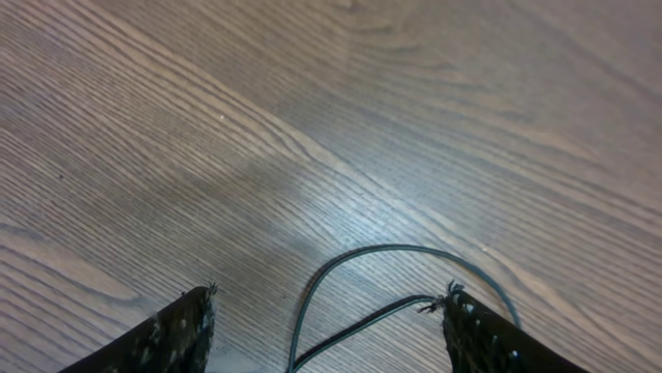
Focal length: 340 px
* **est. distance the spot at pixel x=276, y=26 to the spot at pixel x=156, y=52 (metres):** 0.096
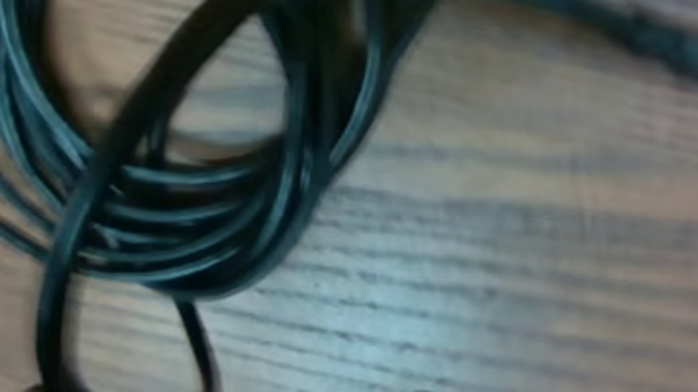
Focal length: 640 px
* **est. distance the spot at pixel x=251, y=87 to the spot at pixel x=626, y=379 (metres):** 0.119
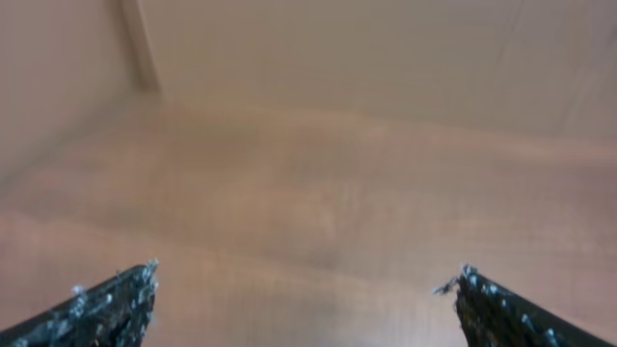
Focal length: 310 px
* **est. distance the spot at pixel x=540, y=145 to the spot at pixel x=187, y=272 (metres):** 0.624
